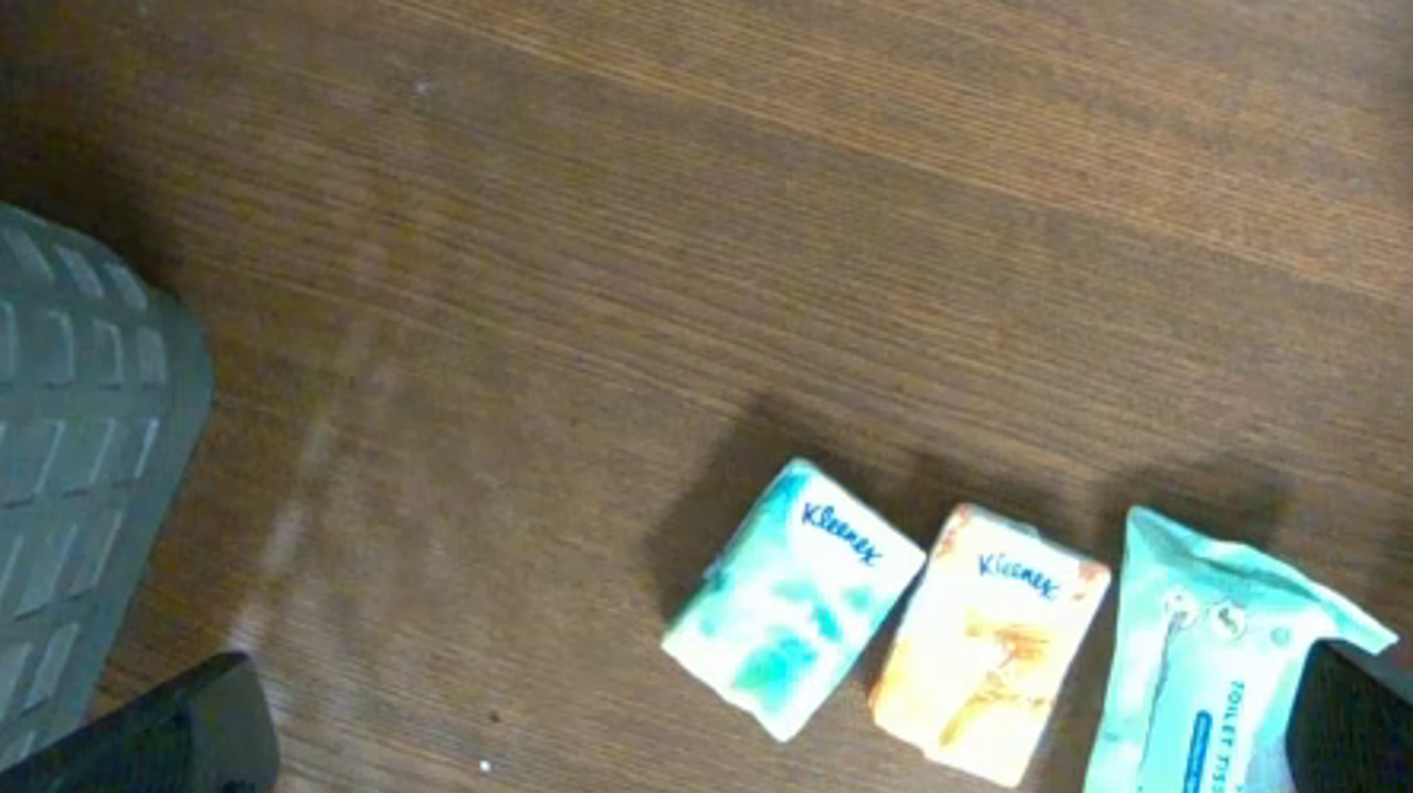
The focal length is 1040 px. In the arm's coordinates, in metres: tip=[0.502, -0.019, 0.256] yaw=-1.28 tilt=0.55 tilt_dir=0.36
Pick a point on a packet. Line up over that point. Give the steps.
Packet: pixel (809, 574)
Where the gripper would land: (820, 516)
Error right in the image ≈ -0.003 m
Error up in the image ≈ -0.018 m
Image right, in the arm's axes = (cos(yaw), sin(yaw)) = (cos(-1.28), sin(-1.28)) = (0.287, -0.958)
Image up, in the arm's axes = (-sin(yaw), cos(yaw)) = (0.958, 0.287)
Move = error right × image right + error up × image up = -0.003 × (0.287, -0.958) + (-0.018) × (0.958, 0.287) = (-0.018, -0.002) m
Goal = tip + move = (0.502, -0.019) + (-0.018, -0.002) = (0.484, -0.021) m
Length of the move = √((-0.018)² + (-0.002)²) = 0.018 m
Lined up already (within 0.02 m)? 0.018 < 0.02, so yes
